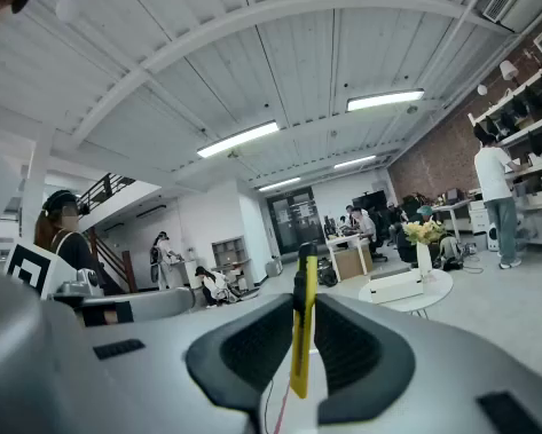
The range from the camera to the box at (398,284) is 0.60 metres.
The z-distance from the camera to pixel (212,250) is 4.44 metres.
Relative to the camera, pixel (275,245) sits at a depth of 5.20 metres.
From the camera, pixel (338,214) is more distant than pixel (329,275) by 2.07 metres.
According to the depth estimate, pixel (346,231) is 2.95 metres from the camera.
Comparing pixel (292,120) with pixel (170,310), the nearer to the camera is pixel (170,310).
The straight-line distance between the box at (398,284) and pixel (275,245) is 4.65 metres.
